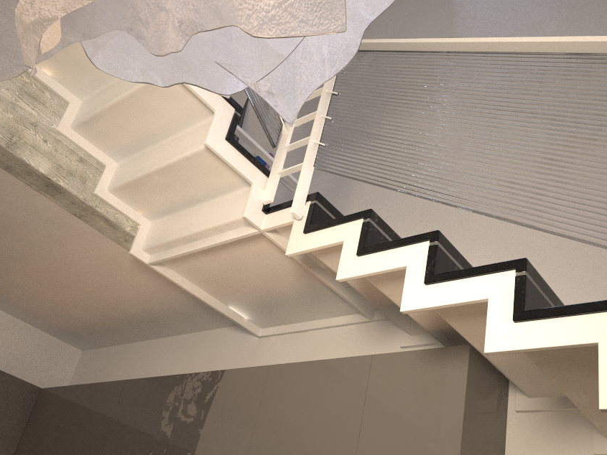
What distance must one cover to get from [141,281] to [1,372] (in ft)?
4.52

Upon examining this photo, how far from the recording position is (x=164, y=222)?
127 inches

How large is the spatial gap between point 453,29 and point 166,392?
9.49 feet

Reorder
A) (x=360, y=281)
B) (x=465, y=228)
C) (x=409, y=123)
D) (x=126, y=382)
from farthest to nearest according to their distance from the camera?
1. (x=126, y=382)
2. (x=465, y=228)
3. (x=360, y=281)
4. (x=409, y=123)

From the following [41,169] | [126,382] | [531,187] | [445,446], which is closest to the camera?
[531,187]

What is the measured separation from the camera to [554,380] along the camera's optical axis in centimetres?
190

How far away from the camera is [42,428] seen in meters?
4.11

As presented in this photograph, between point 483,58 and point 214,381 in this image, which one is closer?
point 483,58

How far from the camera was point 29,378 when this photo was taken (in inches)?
186

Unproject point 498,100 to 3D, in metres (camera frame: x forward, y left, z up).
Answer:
(2.16, -0.65, 0.42)

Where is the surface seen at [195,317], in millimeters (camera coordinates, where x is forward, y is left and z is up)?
(4014, 688, -575)

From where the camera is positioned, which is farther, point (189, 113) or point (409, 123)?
point (189, 113)

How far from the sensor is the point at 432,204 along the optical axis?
3.48 metres

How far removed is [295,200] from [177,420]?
146 centimetres

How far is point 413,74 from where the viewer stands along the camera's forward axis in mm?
2557

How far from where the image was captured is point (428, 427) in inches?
91.0

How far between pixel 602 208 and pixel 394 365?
115 centimetres

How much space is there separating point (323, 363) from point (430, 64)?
133cm

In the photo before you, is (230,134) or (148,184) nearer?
(230,134)

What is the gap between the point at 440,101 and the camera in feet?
7.73

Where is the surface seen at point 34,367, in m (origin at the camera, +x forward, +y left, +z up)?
(4.77, 2.07, -1.07)

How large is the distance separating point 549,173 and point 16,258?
3151mm

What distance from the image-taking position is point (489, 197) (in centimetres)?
195
